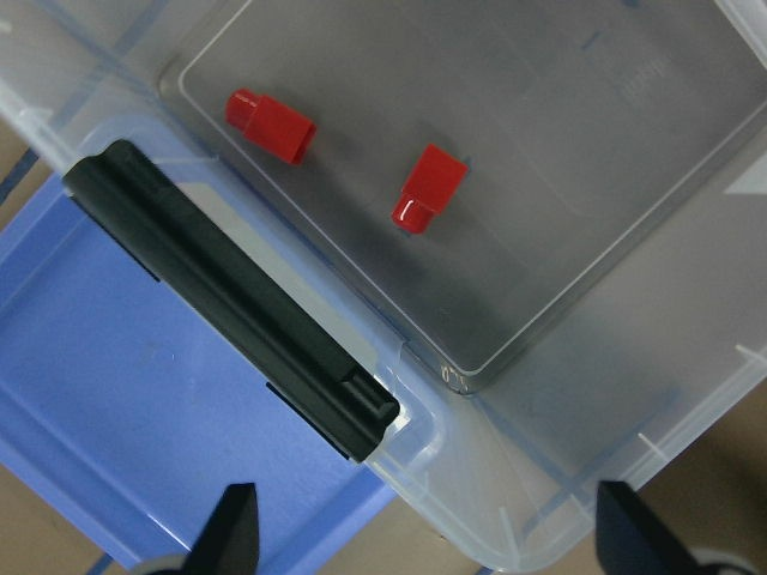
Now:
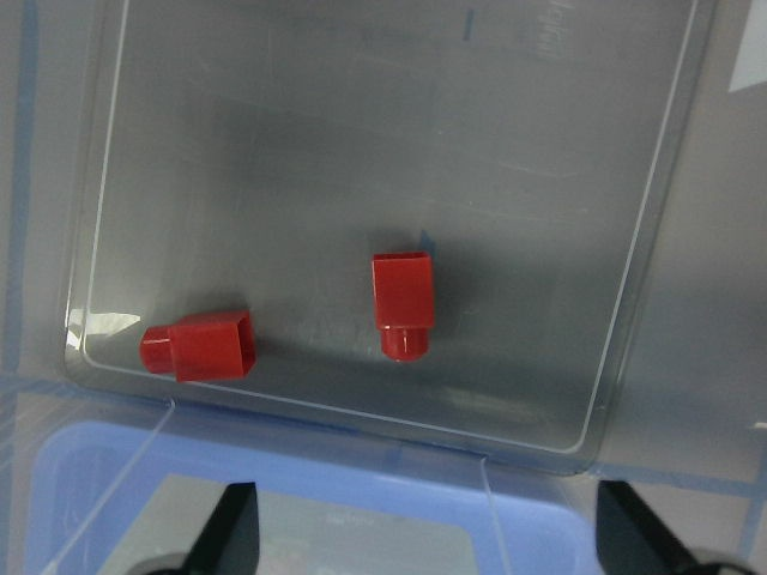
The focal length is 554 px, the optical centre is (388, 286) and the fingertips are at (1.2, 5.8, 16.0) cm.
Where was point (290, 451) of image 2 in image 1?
[282, 238]
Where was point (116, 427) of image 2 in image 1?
[175, 140]
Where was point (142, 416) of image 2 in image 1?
[194, 147]
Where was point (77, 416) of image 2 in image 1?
[148, 114]
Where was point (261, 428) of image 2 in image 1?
[269, 214]
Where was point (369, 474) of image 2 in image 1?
[329, 290]
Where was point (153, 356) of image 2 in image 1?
[236, 109]
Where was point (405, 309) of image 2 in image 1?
[429, 190]
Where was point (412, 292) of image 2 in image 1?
[440, 182]
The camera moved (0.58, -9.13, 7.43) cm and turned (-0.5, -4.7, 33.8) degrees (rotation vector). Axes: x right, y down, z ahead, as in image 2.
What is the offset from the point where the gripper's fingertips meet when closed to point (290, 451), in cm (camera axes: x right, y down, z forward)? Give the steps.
In image 1: (282, 238)
Lens distortion: small
Corrected for the turn = (282, 238) rotated by (0.5, 4.7, -33.8) degrees = (316, 287)
Shift in y = 287 - 451 = -164 px
Pixels from centre = 287 - 286 = 1 px
Depth = (focal length * move down - pixels from centre * move ahead) / shift = (554 * (-9.13) - 1 * 7.43) / (-164) = (-5058.02 - 7.43) / (-164) = -5065.45 / (-164) = 30.9 cm
Right of the camera = (x - centre x) * depth / focal length = (290 - 388) * 30.9 / 554 = -5.5 cm
Down from the camera = (y - centre y) * depth / focal length = (451 - 286) * 30.9 / 554 = 9.2 cm
From the fingertips = (right, down, depth) - fingertips = (-5.5, 9.2, 30.9) - (1.2, 5.8, 16.0) = (-6.7, 3.4, 14.9) cm
Would the fingertips close on that exact spot? no
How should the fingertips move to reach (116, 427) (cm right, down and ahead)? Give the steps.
In image 1: (175, 140)
Lens distortion: small
Corrected for the turn = (175, 140) rotated by (0.5, 4.7, -33.8) degrees = (178, 266)
Shift in y = 266 - 427 = -161 px
Pixels from centre = 266 - 286 = -20 px
Depth = (focal length * move down - pixels from centre * move ahead) / shift = (554 * (-9.13) - (-20) * 7.43) / (-161) = (-5058.02 - (-148.6)) / (-161) = -4909.42 / (-161) = 30.5 cm
Right of the camera = (x - centre x) * depth / focal length = (116 - 388) * 30.5 / 554 = -15.0 cm
Down from the camera = (y - centre y) * depth / focal length = (427 - 286) * 30.5 / 554 = 7.8 cm
From the fingertips = (right, down, depth) - fingertips = (-15.0, 7.8, 30.5) - (1.2, 5.8, 16.0) = (-16.2, 2.0, 14.5) cm
Would the fingertips close on that exact spot? no
